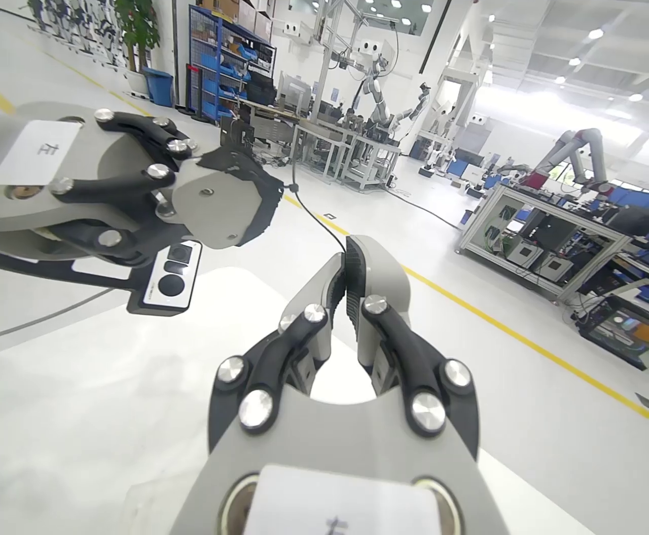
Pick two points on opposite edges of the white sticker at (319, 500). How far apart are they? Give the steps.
Real size ≈ 3.4 cm
Endpoints: (253, 500), (435, 500)
Apparent size = 435 − 253 = 182 px
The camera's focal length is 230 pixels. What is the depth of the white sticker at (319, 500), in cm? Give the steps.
Depth = focal length × real size / apparent size = 230 × 3.4 / 182 = 4.3 cm
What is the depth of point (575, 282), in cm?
237.6
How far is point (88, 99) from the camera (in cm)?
306.0
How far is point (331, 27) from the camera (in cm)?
333.2
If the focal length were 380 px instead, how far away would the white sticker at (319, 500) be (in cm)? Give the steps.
Depth = focal length × real size / apparent size = 380 × 3.4 / 182 = 7.1 cm
